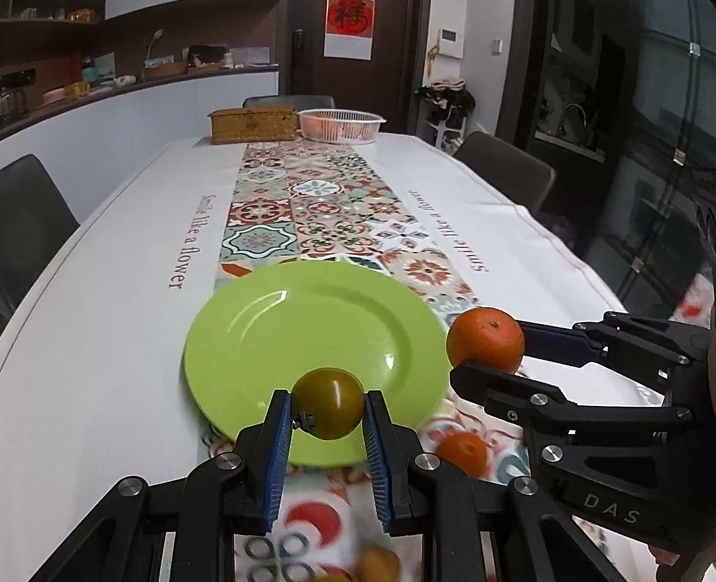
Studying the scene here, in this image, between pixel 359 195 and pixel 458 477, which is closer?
pixel 458 477

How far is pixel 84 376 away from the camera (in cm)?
21.6

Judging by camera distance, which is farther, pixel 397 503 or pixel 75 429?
pixel 75 429

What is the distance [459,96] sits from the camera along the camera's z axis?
181.1cm

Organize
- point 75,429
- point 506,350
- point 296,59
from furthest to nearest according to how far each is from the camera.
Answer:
point 296,59
point 75,429
point 506,350

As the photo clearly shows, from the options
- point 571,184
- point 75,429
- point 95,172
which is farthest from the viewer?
point 571,184

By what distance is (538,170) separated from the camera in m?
0.641

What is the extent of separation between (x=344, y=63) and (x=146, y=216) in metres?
2.097

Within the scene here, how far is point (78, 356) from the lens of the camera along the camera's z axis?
231 mm

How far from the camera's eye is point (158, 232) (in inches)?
16.62

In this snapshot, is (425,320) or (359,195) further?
(359,195)

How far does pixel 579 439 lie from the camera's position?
0.083 meters

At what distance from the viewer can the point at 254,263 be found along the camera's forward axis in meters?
0.375

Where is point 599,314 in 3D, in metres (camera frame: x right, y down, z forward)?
(0.353, 0.026, 0.386)

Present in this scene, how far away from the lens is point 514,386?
0.394 feet

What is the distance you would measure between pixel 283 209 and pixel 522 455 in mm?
454

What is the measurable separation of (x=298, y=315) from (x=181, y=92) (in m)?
1.830

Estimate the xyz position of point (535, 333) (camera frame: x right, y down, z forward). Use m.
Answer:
(0.092, 0.020, 0.151)

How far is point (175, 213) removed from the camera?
47.2cm

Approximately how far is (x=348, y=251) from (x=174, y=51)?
2.065 m

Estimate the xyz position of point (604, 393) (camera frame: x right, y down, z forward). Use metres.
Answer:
(0.271, 0.102, 0.272)

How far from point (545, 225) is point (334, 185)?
1948mm

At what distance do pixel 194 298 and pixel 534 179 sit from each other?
0.716m
